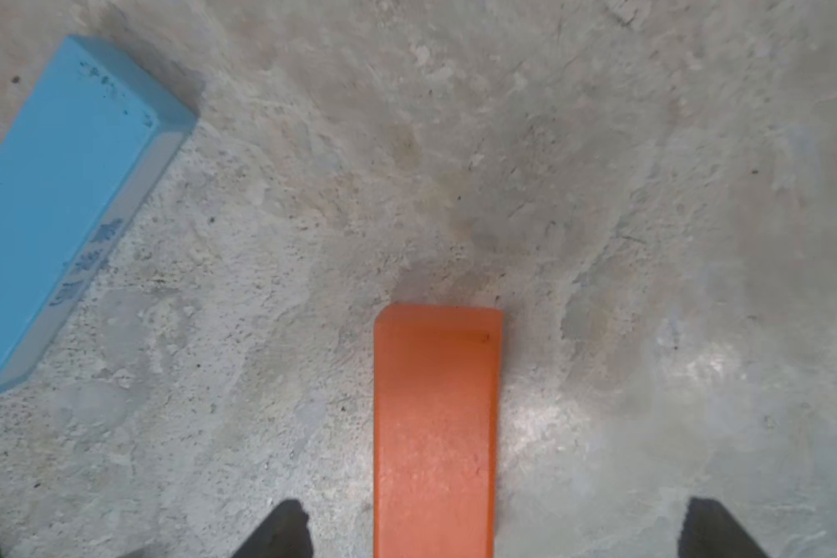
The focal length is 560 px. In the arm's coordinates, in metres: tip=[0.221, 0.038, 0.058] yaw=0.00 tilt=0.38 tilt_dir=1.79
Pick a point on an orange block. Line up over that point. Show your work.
Orange block: at (439, 345)
Going straight down, the gripper lands at: (517, 392)
Gap right in the image ≈ -0.018 m
Gap up in the image ≈ 0.017 m
Image right, in the arm's axes = (cos(yaw), sin(yaw)) = (cos(0.00), sin(0.00)) = (1.000, 0.000)
Image up, in the arm's axes = (-sin(yaw), cos(yaw)) = (0.000, 1.000)
Move = gap right × image right + gap up × image up = -0.018 × (1.000, 0.000) + 0.017 × (0.000, 1.000) = (-0.018, 0.017) m
Target = tip + move = (0.221, 0.038) + (-0.018, 0.017) = (0.203, 0.055) m
Distance to move = √((-0.018)² + 0.017²) = 0.025 m
Lined up before moving (within 0.02 m)? 0.025 ≥ 0.02, so no
